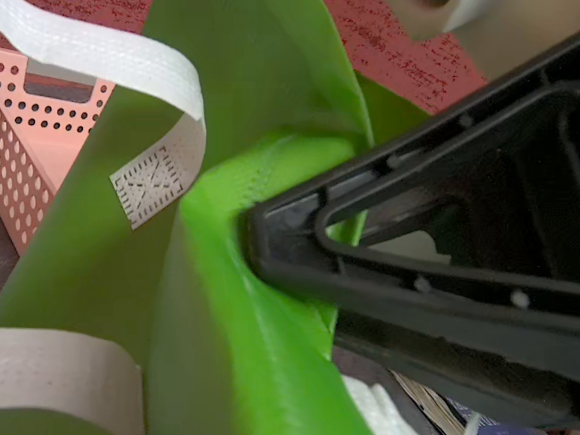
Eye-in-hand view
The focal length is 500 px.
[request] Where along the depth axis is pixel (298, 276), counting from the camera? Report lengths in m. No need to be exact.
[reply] 0.10 m
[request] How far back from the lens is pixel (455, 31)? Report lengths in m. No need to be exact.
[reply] 0.18 m
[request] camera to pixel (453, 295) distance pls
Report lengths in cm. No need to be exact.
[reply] 10 cm
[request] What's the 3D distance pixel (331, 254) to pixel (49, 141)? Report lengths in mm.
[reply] 494 mm
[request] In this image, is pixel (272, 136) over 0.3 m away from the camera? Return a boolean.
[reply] false
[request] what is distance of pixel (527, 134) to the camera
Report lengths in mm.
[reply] 128 mm
